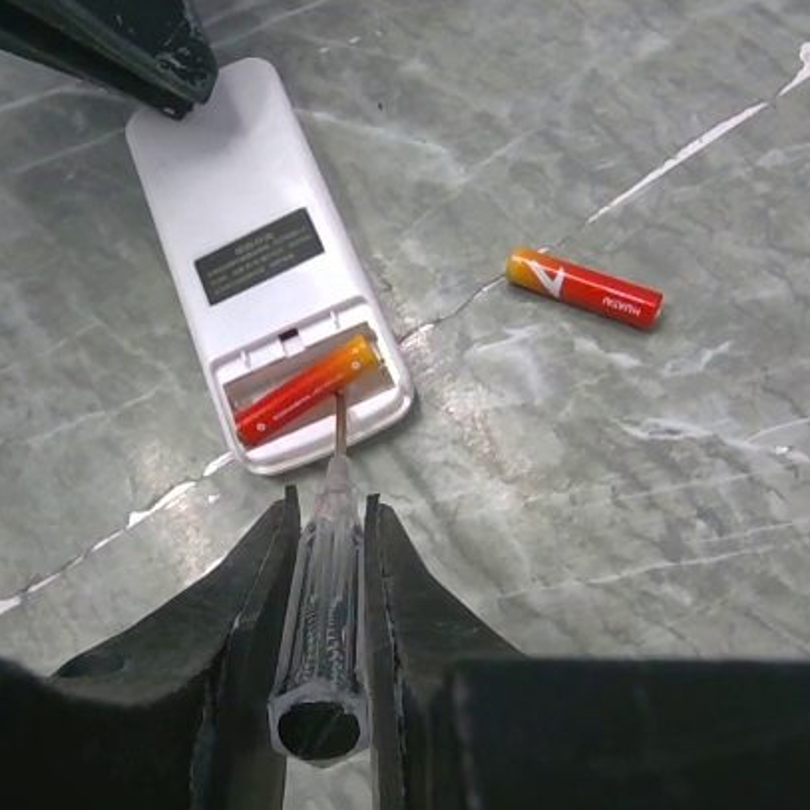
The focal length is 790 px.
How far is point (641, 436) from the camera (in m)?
0.209
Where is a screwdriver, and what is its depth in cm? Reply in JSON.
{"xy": [317, 707], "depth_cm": 9.6}
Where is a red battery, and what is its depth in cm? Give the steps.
Location: (588, 289)
Endpoints: (508, 263), (657, 312)
Size in the image = sqrt((657 - 508)^2 + (312 - 263)^2) = 157 px
Physical size: about 4.3 cm
Depth = focal length * physical size / size in the image = 790 * 4.3 / 157 = 21.6 cm
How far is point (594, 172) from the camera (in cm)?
23.4
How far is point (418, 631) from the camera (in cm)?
8.5
